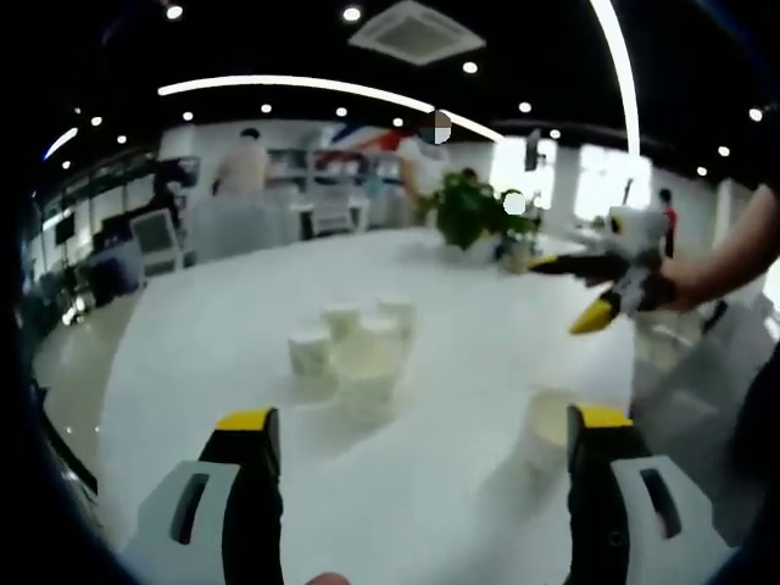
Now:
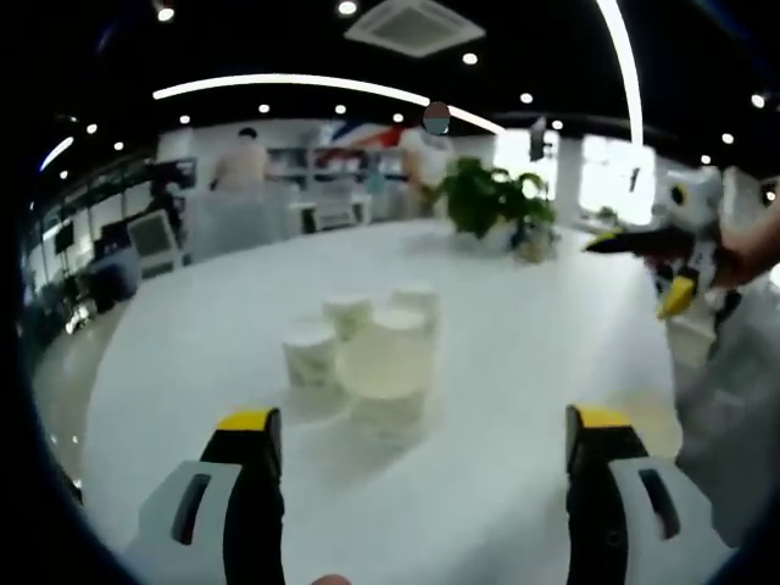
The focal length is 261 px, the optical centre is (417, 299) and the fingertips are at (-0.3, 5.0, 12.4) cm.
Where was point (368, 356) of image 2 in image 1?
[355, 353]
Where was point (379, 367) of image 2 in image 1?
[362, 361]
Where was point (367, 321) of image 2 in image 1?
[356, 326]
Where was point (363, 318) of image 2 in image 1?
[353, 324]
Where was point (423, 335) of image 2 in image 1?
[401, 340]
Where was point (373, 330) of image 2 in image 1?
[361, 334]
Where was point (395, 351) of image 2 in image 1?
[375, 350]
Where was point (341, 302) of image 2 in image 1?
[336, 310]
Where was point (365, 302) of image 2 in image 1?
[355, 311]
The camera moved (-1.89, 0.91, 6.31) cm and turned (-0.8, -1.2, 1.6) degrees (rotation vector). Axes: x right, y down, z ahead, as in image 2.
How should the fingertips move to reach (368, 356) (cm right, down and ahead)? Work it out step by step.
Same point in image 1: (355, 353)
Lens distortion: small
Without the rotation = (355, 353) rotated by (0.8, 1.2, -1.6) degrees = (362, 351)
Parallax in x = 362 - 368 = -6 px, too small to triangulate
Depth by eye ≈ 19.7 cm
Right of the camera = (x - centre x) × depth / focal length = (368 - 417) × 19.7 / 261 = -3.7 cm
Down from the camera = (y - centre y) × depth / focal length = (356 - 299) × 19.7 / 261 = 4.3 cm
From the fingertips = (right, down, depth) - fingertips = (-3.7, 4.3, 19.7) - (-0.3, 5.0, 12.4) = (-3.4, -0.7, 7.3) cm
Would the fingertips close on that exact spot? no
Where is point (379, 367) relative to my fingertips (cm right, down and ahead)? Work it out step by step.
Same point in image 1: (362, 361)
Lens distortion: small
Without the rotation = (362, 361) rotated by (0.8, 1.2, -1.6) degrees = (370, 358)
Parallax in x = 370 - 379 = -9 px, too small to triangulate
Depth by eye ≈ 18.5 cm
Right of the camera ≈ -2.7 cm
Down from the camera ≈ 5.0 cm
From the fingertips = (right, down, depth) - fingertips = (-2.7, 5.0, 18.5) - (-0.3, 5.0, 12.4) = (-2.4, 0.0, 6.1) cm
Would the fingertips close on that exact spot? no
